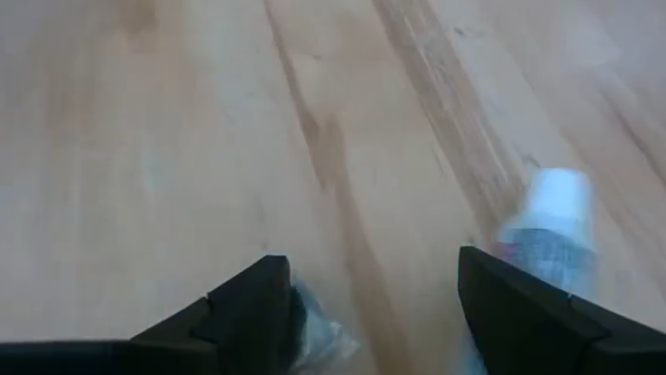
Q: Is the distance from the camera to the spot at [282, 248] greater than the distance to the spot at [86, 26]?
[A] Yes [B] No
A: B
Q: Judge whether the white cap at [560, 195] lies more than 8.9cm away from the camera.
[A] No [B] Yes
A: B
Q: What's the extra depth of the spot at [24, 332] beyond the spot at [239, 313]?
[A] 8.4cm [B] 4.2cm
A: B
